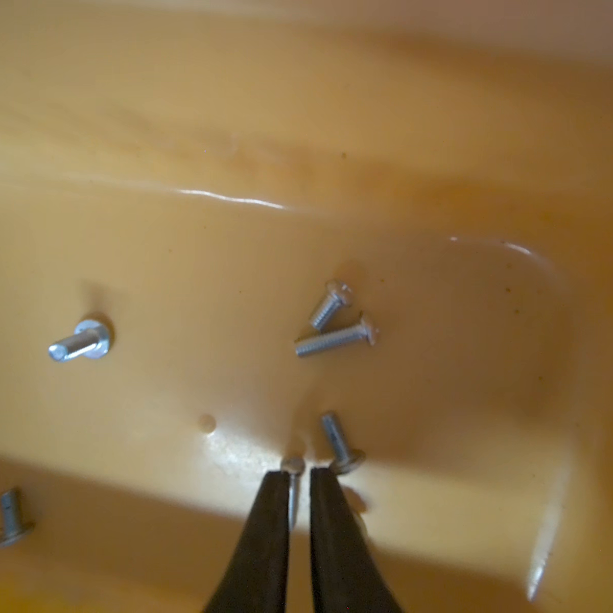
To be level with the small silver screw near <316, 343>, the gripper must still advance 2.0 centimeters.
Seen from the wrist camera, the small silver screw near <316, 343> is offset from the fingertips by 0.6 centimeters right.
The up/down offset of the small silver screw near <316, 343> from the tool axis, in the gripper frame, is 3.4 centimeters up.
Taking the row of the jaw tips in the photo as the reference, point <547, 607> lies below it.
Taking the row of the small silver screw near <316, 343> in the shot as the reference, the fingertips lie below it.
